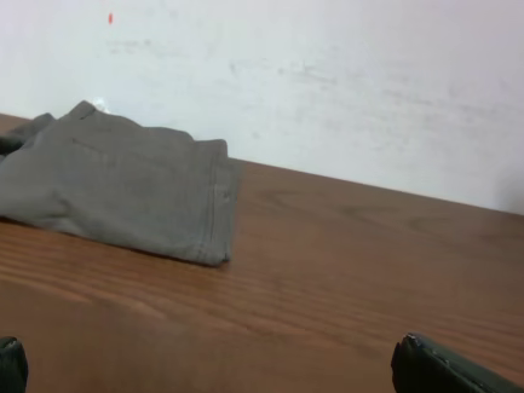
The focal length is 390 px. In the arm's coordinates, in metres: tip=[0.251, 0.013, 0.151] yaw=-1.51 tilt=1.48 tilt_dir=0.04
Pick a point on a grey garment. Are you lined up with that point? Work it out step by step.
Grey garment: pixel (96, 177)
Where the gripper would land if it went straight down: below the image
Gap right in the image: about -0.103 m
Gap up in the image: about 0.322 m
Image right, in the arm's axes = (cos(yaw), sin(yaw)) = (cos(-1.51), sin(-1.51)) = (0.061, -0.998)
Image up, in the arm's axes = (-sin(yaw), cos(yaw)) = (0.998, 0.061)
Move = gap right * image right + gap up * image up = -0.103 * (0.061, -0.998) + 0.322 * (0.998, 0.061) = (0.315, 0.122) m
Goal = tip + move = (0.251, 0.013) + (0.315, 0.122) = (0.566, 0.135) m
Length of the move = sqrt(0.315^2 + 0.122^2) = 0.338 m
Lined up (within 0.02 m)? 0.338 >= 0.02, so no
